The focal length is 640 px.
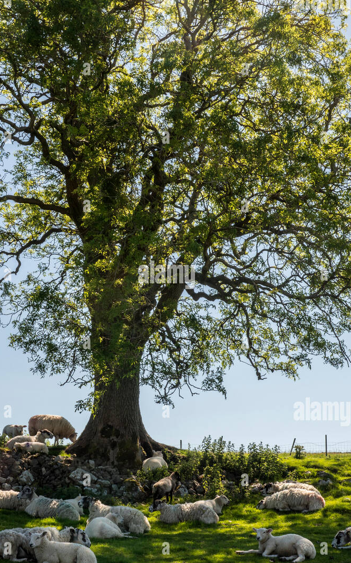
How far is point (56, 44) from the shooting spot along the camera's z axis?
20.5 meters

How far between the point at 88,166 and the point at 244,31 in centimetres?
728

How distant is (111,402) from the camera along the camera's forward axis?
23.8m

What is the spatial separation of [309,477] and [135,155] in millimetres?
12152

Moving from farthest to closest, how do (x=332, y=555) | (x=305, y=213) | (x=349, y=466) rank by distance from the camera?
(x=349, y=466) > (x=305, y=213) > (x=332, y=555)

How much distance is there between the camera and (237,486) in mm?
20880

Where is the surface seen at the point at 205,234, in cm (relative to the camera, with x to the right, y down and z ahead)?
(93, -147, 2005)

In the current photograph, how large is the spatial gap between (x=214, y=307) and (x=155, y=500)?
7729mm

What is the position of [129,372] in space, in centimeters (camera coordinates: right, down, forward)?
(-138, 276, 1932)

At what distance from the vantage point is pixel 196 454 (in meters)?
23.4

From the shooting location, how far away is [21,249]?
26259 mm

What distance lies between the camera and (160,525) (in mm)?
16727

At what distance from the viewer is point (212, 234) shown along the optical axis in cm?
2044

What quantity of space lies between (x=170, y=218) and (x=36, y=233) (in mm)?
8158

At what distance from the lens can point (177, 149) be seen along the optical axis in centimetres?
1978

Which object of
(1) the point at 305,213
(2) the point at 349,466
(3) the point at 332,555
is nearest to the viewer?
(3) the point at 332,555

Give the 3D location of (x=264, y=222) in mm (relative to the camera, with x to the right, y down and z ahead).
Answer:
(2771, -1829, 20038)

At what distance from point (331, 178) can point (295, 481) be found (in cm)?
979

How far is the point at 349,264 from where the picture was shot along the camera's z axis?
66.2ft

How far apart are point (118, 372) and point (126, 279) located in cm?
462

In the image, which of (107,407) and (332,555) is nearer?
(332,555)

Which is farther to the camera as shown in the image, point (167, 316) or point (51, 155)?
point (51, 155)
